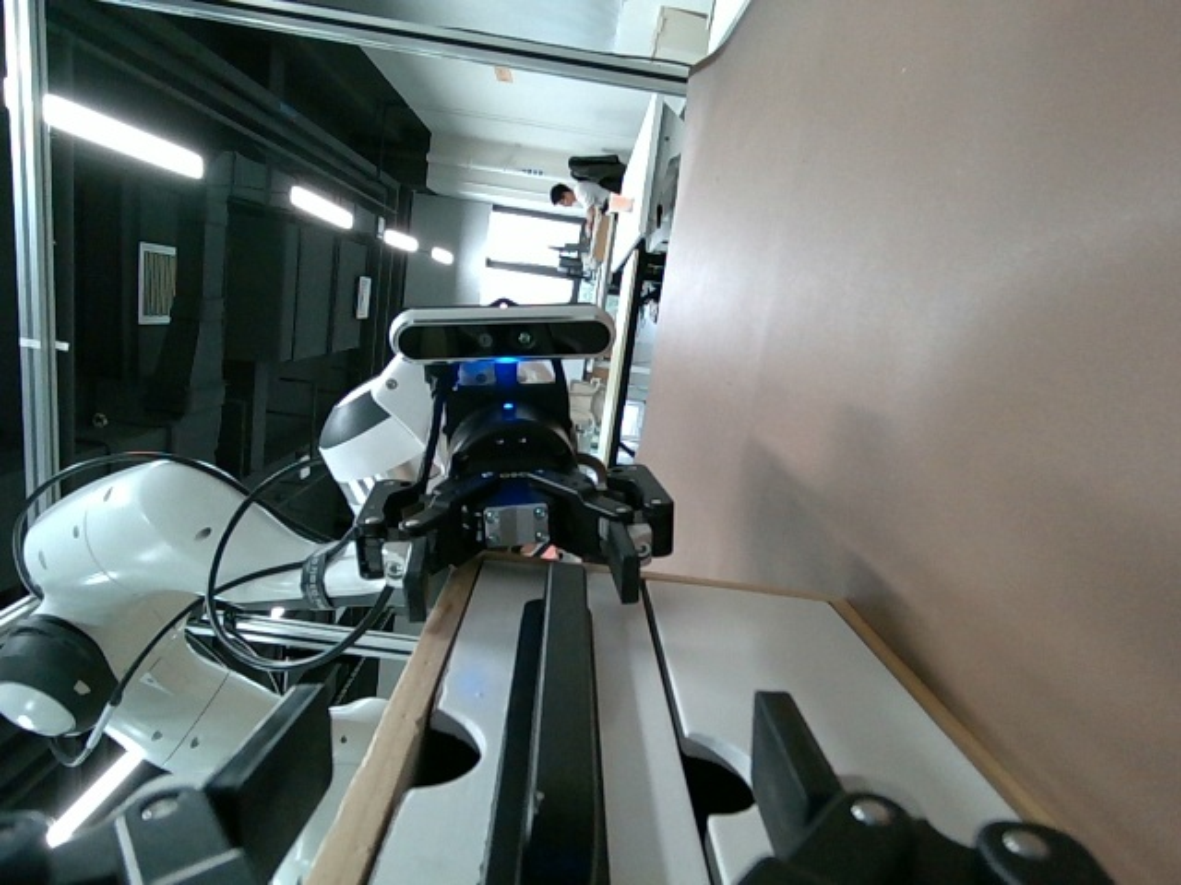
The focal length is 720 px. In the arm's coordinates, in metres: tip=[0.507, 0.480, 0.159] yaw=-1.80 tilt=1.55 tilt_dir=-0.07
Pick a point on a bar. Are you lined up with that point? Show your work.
Bar: pixel (558, 721)
Where the gripper would land, going straight down: right of the picture
Error right in the picture ~ -0.009 m
Error up in the picture ~ 0.007 m
Picture right, in the arm's axes = (cos(yaw), sin(yaw)) = (cos(-1.80), sin(-1.80)) = (-0.227, -0.974)
Picture up, in the arm's axes = (-sin(yaw), cos(yaw)) = (0.974, -0.227)
Move = error right * picture right + error up * picture up = -0.009 * (-0.227, -0.974) + 0.007 * (0.974, -0.227) = (0.009, 0.007) m
New position = tip + move = (0.507, 0.480) + (0.009, 0.007) = (0.516, 0.487) m
Length of the move = sqrt(0.009**2 + 0.007**2) = 0.011 m
Lined up (within 0.02 m)? 0.011 < 0.02, so yes
